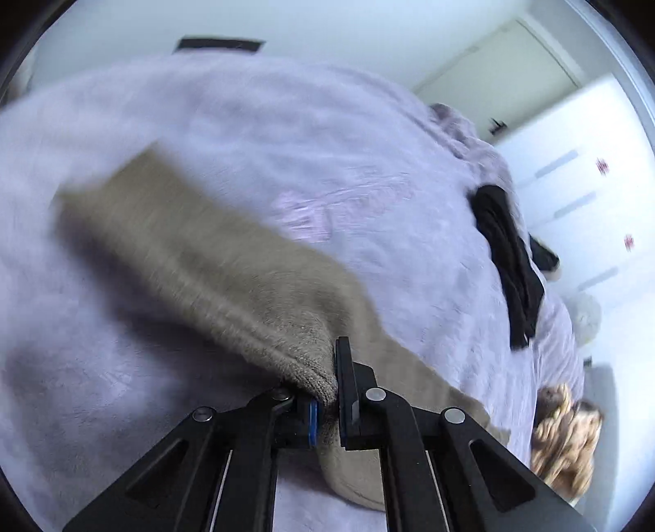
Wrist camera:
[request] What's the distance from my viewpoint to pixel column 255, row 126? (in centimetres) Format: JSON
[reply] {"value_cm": 16.9}
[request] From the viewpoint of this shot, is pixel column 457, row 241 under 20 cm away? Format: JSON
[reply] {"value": false}
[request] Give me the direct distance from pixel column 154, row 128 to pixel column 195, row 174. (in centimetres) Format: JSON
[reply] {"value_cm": 5.7}
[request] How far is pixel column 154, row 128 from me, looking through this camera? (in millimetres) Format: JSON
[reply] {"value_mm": 124}
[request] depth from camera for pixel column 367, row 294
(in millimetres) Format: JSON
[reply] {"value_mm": 186}
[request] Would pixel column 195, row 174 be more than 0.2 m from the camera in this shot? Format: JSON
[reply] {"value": false}
